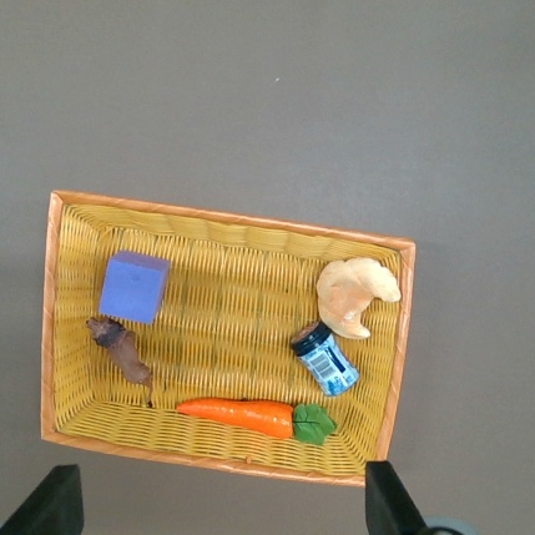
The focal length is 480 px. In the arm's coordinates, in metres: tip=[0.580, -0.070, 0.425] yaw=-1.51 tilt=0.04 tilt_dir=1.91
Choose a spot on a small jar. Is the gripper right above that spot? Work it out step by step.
Small jar: pixel (313, 344)
Spot straight below the gripper: (259, 298)
Error right in the image: about 0.062 m
Error up in the image: about -0.048 m
Image right, in the arm's axes = (cos(yaw), sin(yaw)) = (cos(-1.51), sin(-1.51)) = (0.061, -0.998)
Image up, in the arm's axes = (-sin(yaw), cos(yaw)) = (0.998, 0.061)
Move = error right * image right + error up * image up = 0.062 * (0.061, -0.998) + (-0.048) * (0.998, 0.061) = (-0.044, -0.065) m
Target = tip + move = (0.580, -0.070) + (-0.044, -0.065) = (0.536, -0.135) m
Distance to move = sqrt((-0.044)^2 + (-0.065)^2) = 0.078 m
Lined up (within 0.02 m)? 0.078 >= 0.02, so no
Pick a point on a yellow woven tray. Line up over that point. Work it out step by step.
Yellow woven tray: pixel (238, 297)
Spot straight below the gripper: (259, 298)
Error right in the image: about -0.025 m
Error up in the image: about 0.003 m
Image right, in the arm's axes = (cos(yaw), sin(yaw)) = (cos(-1.51), sin(-1.51)) = (0.061, -0.998)
Image up, in the arm's axes = (-sin(yaw), cos(yaw)) = (0.998, 0.061)
Move = error right * image right + error up * image up = -0.025 * (0.061, -0.998) + 0.003 * (0.998, 0.061) = (0.001, 0.025) m
Target = tip + move = (0.580, -0.070) + (0.001, 0.025) = (0.581, -0.045) m
Distance to move = sqrt(0.001^2 + 0.025^2) = 0.025 m
Already lined up (within 0.02 m)? 0.025 >= 0.02, so no
